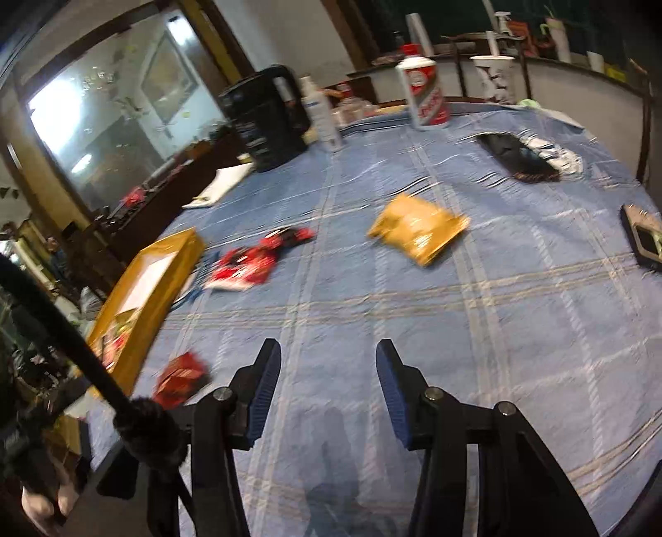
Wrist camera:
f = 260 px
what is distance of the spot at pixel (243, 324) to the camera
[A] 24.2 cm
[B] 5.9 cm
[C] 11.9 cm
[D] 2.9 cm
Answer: A
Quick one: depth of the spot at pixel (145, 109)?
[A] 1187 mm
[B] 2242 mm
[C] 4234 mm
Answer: A
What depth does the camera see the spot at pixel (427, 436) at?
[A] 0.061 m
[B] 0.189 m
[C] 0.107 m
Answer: A
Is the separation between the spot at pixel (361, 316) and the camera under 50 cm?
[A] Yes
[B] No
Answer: A
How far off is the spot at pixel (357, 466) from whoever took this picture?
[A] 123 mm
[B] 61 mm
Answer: A
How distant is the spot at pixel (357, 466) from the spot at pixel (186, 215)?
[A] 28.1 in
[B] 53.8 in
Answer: A
